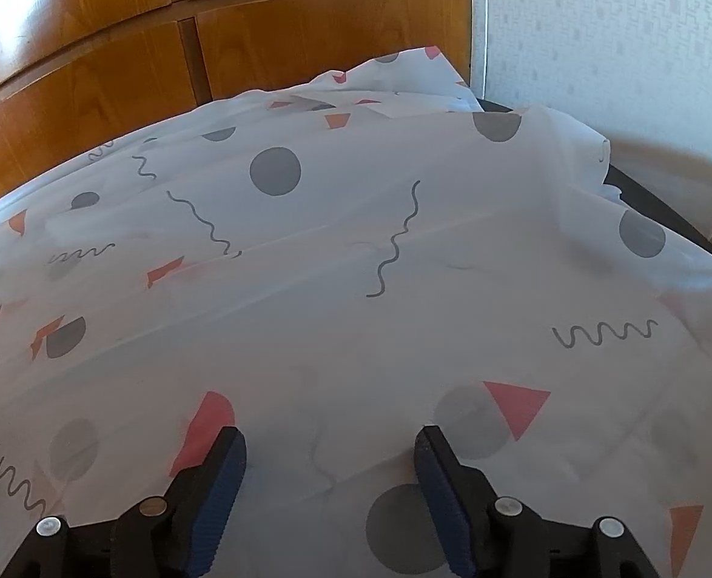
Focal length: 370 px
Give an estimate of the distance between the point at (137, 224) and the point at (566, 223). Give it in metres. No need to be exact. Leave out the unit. 0.28
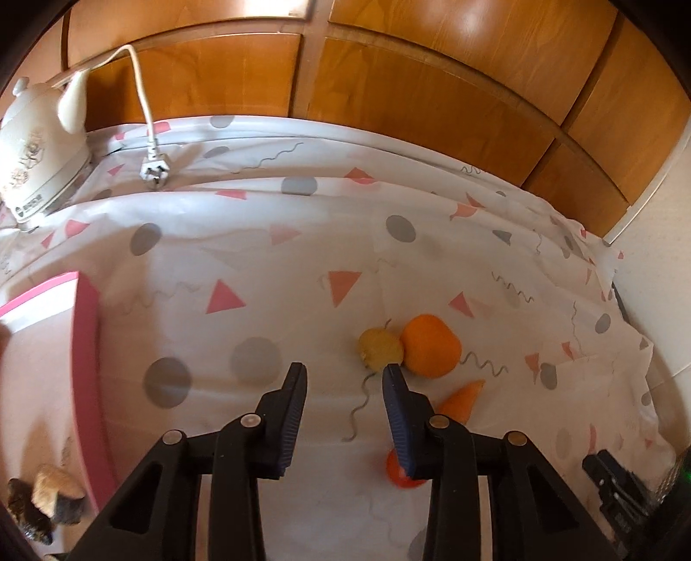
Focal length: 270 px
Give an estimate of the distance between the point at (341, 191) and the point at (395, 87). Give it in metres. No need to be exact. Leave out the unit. 0.17
